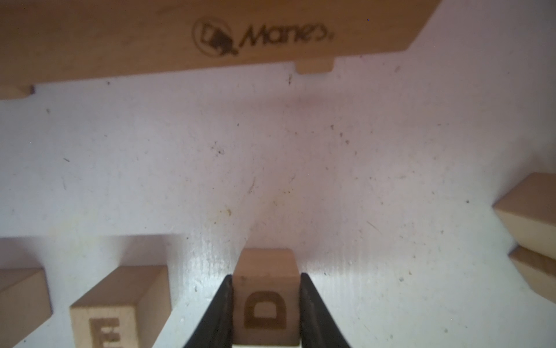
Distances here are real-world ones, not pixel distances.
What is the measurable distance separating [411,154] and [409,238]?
0.046 metres

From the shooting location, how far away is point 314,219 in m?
0.114

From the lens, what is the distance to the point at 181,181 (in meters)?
0.110

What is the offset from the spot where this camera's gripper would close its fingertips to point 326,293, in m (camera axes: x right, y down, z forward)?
(0.034, 0.018, 0.024)

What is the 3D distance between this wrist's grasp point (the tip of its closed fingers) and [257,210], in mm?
36

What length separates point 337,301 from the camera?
4.73 inches

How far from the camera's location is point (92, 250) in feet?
0.372

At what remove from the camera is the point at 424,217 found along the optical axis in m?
0.114

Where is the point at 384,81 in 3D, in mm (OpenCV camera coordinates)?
(61, -46, 104)

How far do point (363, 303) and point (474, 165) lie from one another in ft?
0.325

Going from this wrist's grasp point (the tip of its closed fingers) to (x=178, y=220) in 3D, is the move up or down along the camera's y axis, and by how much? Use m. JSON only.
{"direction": "up", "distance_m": 0.025}

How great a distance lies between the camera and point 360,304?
120 millimetres

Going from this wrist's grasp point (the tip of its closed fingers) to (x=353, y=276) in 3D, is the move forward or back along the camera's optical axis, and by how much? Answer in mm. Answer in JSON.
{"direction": "forward", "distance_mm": 23}

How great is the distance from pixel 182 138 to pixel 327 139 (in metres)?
0.080

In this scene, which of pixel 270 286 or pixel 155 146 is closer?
pixel 270 286

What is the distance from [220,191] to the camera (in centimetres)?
11.1

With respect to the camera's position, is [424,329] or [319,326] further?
[424,329]

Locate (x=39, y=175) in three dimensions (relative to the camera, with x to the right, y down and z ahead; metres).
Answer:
(-0.127, 0.001, 0.107)

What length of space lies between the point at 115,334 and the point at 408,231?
0.160 metres

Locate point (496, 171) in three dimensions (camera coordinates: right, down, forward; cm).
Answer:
(12.9, -0.1, 11.0)

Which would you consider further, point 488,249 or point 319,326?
point 488,249

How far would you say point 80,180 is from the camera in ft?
0.354

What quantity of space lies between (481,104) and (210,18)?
0.466 ft

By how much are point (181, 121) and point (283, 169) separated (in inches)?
2.39

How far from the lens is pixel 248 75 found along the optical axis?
10.3 cm
